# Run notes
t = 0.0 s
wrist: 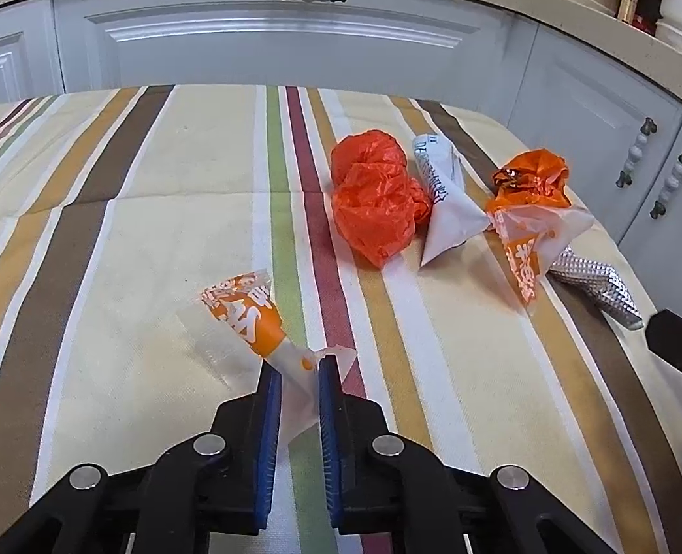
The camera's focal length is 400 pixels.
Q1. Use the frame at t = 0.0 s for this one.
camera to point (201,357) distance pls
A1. From where the picture was taken, point (201,357) is about 6.0 in away.

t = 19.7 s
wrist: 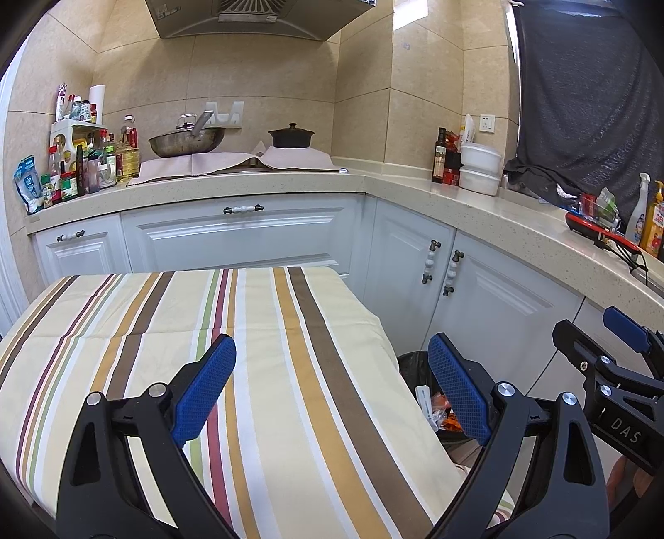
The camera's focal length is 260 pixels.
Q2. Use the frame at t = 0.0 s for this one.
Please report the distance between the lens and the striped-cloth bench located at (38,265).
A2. The z-distance from the camera to the striped-cloth bench located at (38,265) is 6.6 in.

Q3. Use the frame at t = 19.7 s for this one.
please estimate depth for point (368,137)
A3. In camera coordinates, point (368,137) has a depth of 38.6 in.

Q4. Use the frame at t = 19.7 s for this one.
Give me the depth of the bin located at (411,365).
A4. The depth at the bin located at (411,365) is 22.2 in.

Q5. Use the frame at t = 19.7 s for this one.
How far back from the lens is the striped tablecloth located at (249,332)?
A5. The striped tablecloth located at (249,332) lies at roughly 13.7 in from the camera.

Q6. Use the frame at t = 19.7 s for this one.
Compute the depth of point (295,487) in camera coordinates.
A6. The distance from the camera to point (295,487) is 6.3 in.

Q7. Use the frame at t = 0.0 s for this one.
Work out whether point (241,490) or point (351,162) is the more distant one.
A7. Between point (241,490) and point (351,162), the greater distance from the camera belongs to point (351,162).

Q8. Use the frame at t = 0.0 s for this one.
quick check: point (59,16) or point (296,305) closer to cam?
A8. Point (59,16) and point (296,305) differ in depth, and the closer of them is point (296,305).

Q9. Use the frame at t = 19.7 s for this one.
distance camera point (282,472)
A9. The estimated depth of point (282,472) from the camera is 6.8 in.

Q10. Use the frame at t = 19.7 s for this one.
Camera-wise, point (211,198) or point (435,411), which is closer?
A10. In the depth comparison of point (211,198) and point (435,411), the closer one is point (435,411).

